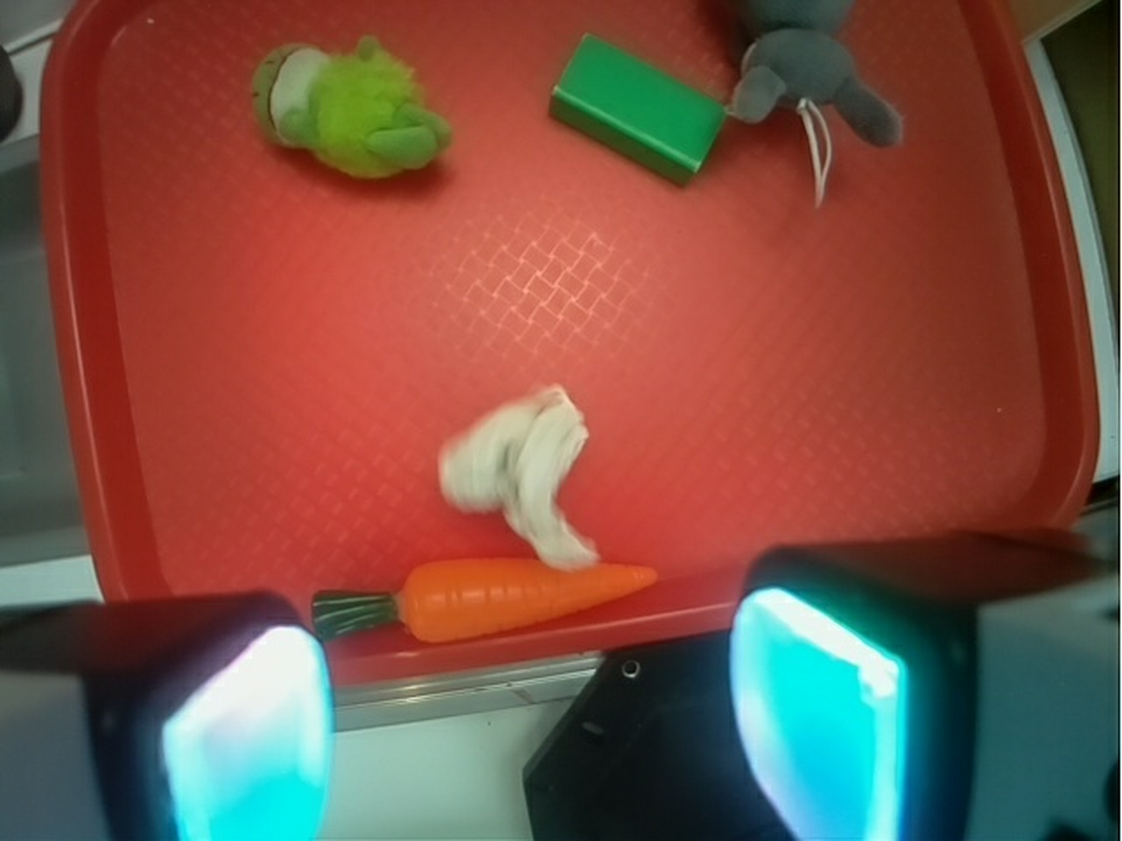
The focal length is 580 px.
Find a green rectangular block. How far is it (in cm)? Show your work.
Location: (621, 100)
Opposite edges: (565, 71), (709, 148)
Apparent span = sqrt((709 - 565)^2 + (148 - 71)^2) = 163 px
Physical span ≈ 5.9 cm
Depth = focal length * physical span / apparent span = 580 * 5.9 / 163 = 21.0 cm
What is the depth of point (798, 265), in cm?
22.5
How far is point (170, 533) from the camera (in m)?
0.216
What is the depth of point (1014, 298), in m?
0.232
